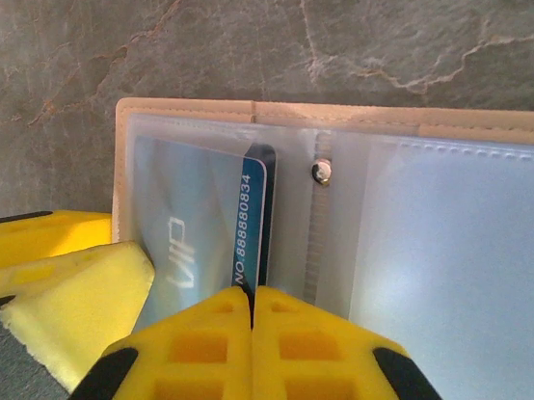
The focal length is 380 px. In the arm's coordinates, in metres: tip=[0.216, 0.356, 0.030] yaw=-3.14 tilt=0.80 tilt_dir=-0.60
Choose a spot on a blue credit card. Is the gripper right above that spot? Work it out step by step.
Blue credit card: pixel (253, 217)
Where the gripper would land: (284, 293)
Gap right in the picture ≈ 0.001 m
Gap up in the picture ≈ 0.023 m
Picture right, in the arm's axes = (cos(yaw), sin(yaw)) = (cos(-3.14), sin(-3.14)) = (-1.000, -0.002)
Picture up, in the arm's axes = (-sin(yaw), cos(yaw)) = (0.002, -1.000)
Move = gap right * picture right + gap up * picture up = 0.001 * (-1.000, -0.002) + 0.023 * (0.002, -1.000) = (-0.001, -0.023) m
Goal = tip + move = (0.216, 0.356) + (-0.001, -0.023) = (0.215, 0.333) m
Length of the move = sqrt((-0.001)^2 + (-0.023)^2) = 0.023 m
Lined up (within 0.02 m)? 0.023 >= 0.02, so no
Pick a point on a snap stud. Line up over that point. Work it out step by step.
Snap stud: pixel (321, 170)
Where the gripper would land: (284, 293)
Gap right in the picture ≈ 0.012 m
Gap up in the picture ≈ 0.034 m
Picture right, in the arm's axes = (cos(yaw), sin(yaw)) = (cos(-3.14), sin(-3.14)) = (-1.000, -0.002)
Picture up, in the arm's axes = (-sin(yaw), cos(yaw)) = (0.002, -1.000)
Move = gap right * picture right + gap up * picture up = 0.012 * (-1.000, -0.002) + 0.034 * (0.002, -1.000) = (-0.012, -0.034) m
Goal = tip + move = (0.216, 0.356) + (-0.012, -0.034) = (0.204, 0.322) m
Length of the move = sqrt((-0.012)^2 + (-0.034)^2) = 0.036 m
Lined up to begin with (within 0.02 m)? 0.036 >= 0.02, so no
